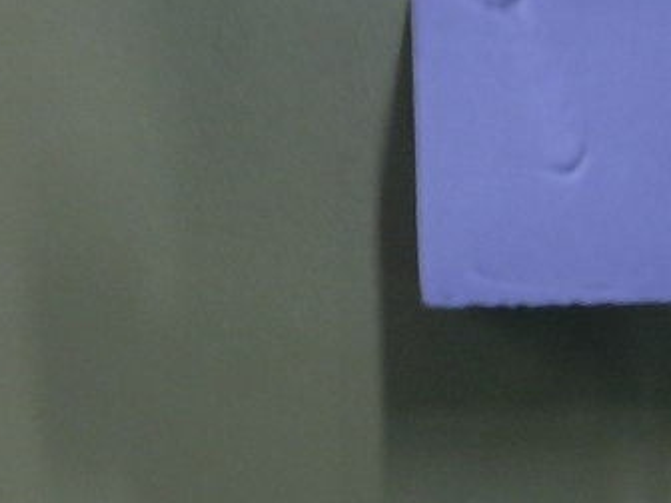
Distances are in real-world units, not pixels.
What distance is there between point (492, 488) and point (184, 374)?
6.6 centimetres

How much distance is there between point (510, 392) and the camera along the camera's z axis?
0.183 metres

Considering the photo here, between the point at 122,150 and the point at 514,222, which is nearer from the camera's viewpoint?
the point at 514,222

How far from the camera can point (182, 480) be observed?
0.188 m

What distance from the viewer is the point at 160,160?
183mm

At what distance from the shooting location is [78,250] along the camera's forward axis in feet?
0.608

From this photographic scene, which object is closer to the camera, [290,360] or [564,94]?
[564,94]

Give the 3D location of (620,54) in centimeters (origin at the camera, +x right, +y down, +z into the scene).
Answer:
(3.8, -2.6, 12.0)

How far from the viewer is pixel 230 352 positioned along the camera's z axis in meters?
0.185

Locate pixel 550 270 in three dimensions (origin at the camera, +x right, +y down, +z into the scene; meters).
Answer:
(0.029, 0.003, 0.122)

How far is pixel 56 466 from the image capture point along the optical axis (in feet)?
0.619

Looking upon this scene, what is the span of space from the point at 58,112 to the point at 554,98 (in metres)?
0.103

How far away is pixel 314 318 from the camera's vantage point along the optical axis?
0.604 feet

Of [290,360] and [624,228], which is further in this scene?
[290,360]

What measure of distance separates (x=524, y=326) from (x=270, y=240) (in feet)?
0.175

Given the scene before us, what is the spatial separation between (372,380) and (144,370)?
45 mm

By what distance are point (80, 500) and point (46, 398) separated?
2.2cm

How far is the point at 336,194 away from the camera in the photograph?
0.182 meters

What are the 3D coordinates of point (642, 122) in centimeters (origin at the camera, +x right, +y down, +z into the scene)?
(4.1, -1.7, 12.0)

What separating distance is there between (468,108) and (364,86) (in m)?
0.061

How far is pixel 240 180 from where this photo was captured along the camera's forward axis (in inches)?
7.19
